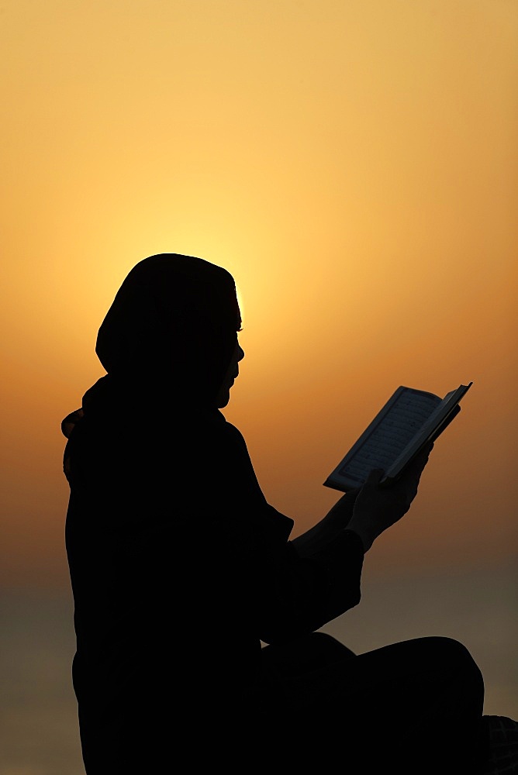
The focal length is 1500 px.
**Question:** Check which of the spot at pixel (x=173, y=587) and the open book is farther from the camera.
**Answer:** the open book

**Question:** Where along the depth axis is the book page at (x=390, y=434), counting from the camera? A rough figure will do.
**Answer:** around 2.3 m

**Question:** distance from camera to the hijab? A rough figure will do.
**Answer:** around 2.1 m

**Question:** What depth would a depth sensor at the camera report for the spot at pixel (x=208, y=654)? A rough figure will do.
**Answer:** around 1.9 m

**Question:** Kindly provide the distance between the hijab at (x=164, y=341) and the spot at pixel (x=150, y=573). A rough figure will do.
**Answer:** around 0.3 m

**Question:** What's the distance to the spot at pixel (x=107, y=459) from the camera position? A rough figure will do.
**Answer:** around 2.0 m

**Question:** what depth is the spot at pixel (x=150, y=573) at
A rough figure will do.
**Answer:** around 1.9 m

